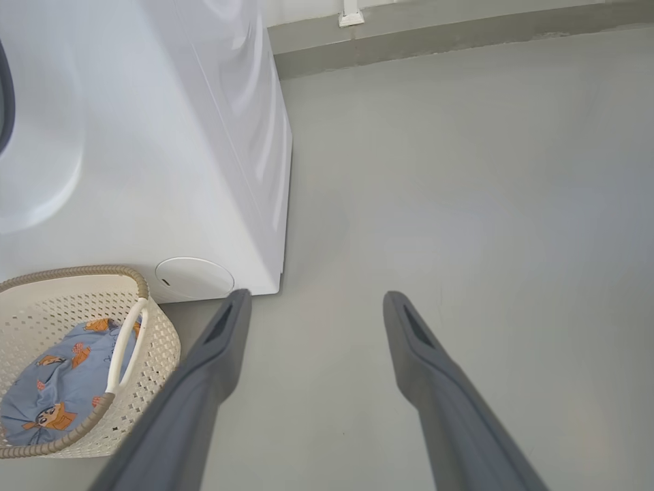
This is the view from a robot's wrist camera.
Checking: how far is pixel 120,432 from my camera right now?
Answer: 337 mm
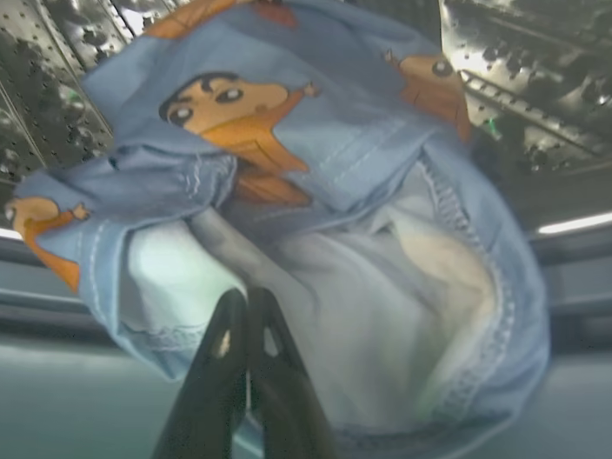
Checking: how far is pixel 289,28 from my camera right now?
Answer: 138 mm
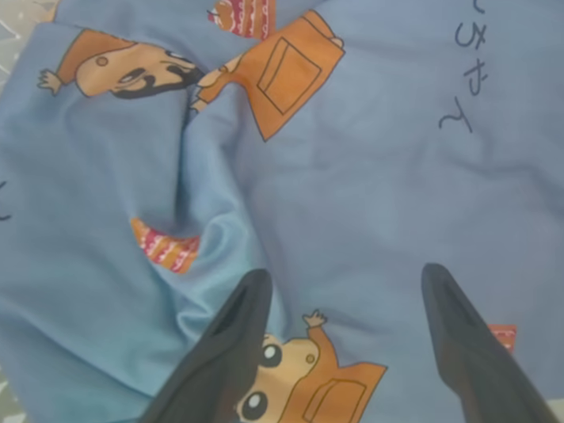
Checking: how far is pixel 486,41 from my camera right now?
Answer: 104 mm
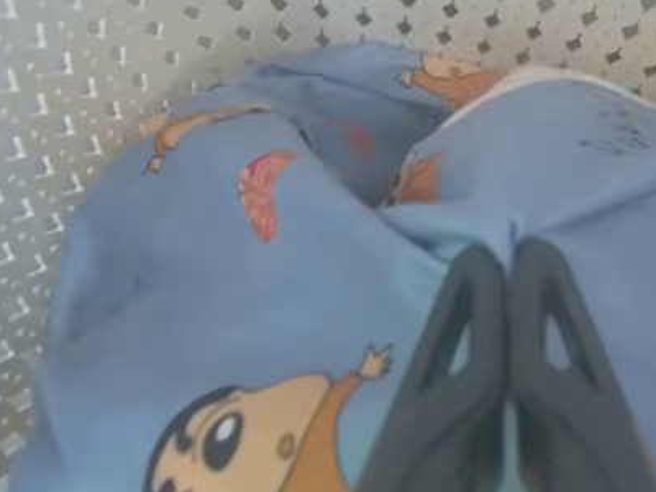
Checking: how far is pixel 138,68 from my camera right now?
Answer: 243 mm
